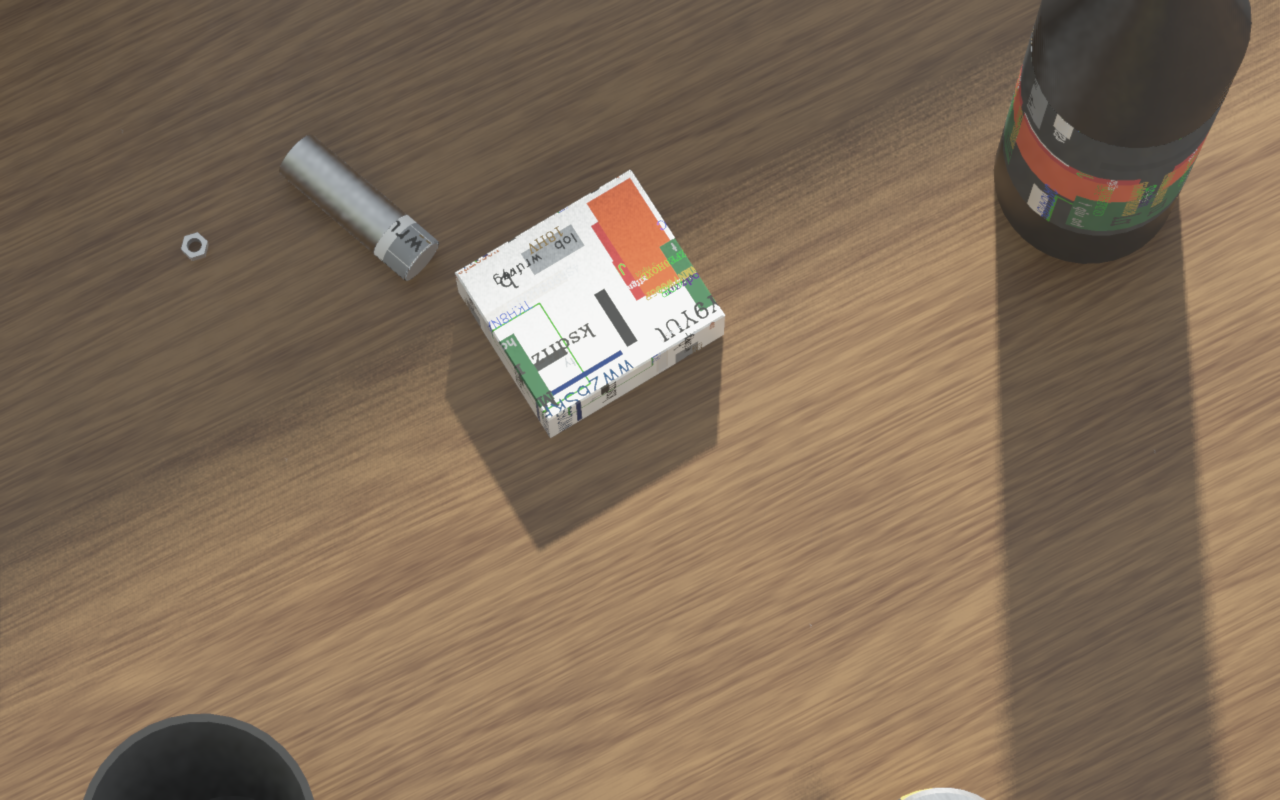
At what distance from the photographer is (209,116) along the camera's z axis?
1.460 metres

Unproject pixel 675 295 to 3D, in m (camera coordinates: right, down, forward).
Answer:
(0.014, -0.042, 1.409)

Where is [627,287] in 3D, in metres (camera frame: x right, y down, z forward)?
(-0.005, -0.045, 1.410)

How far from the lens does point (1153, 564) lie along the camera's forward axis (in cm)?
141.1

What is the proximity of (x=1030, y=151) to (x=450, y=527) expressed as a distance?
277 millimetres

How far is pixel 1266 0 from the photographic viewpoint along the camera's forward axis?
1.470 metres

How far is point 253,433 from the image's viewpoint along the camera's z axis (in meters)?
1.426

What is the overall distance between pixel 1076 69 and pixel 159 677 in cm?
44.0

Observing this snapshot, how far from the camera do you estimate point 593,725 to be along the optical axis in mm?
1396

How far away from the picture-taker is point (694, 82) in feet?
4.798

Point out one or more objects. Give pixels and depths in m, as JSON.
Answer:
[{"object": "battery", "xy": [358, 207], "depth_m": 1.428}, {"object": "nut", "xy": [194, 239], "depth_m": 1.444}]

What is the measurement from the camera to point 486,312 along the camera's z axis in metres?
1.407

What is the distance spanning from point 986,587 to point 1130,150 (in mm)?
204

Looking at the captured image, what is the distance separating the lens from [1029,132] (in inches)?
53.02

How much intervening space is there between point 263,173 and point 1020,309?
0.317 m
